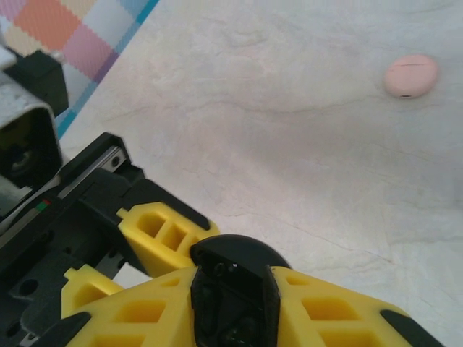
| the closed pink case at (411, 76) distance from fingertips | 32.3 cm. |
